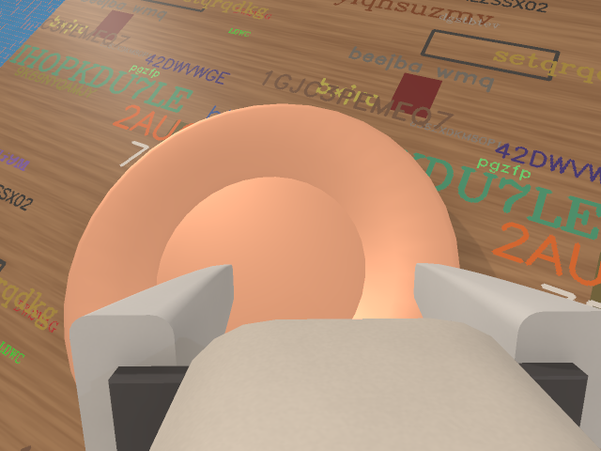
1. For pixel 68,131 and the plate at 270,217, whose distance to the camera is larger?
Pixel 68,131, it's more distant.
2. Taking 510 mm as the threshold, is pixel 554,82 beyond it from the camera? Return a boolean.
False
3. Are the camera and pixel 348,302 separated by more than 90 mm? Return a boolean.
True
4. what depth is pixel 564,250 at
206 mm from the camera.
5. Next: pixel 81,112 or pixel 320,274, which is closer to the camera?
Pixel 320,274 is closest.
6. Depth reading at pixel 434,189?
Roughly 211 mm from the viewpoint.
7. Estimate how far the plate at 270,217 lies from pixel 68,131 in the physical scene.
Roughly 181 mm.
